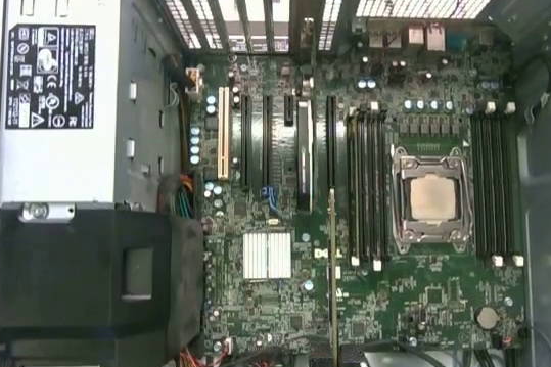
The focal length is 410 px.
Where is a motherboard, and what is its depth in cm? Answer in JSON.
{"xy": [405, 130], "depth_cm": 39.3}
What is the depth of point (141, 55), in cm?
28.2
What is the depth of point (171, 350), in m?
0.270
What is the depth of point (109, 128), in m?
0.239
